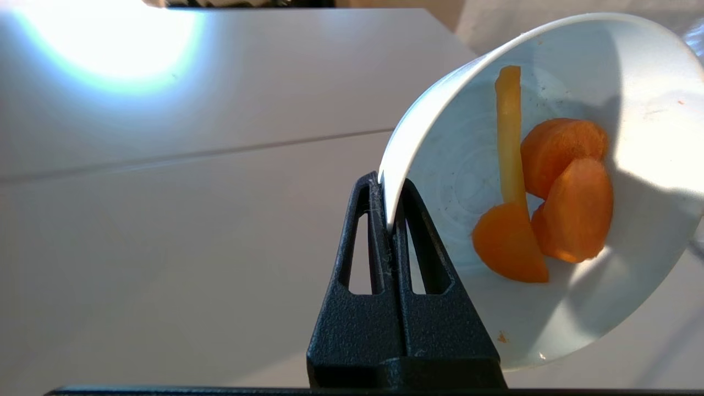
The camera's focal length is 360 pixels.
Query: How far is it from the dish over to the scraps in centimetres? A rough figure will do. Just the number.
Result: 5
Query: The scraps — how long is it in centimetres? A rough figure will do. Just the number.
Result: 5
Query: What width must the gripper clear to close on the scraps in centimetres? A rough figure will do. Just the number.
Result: 3
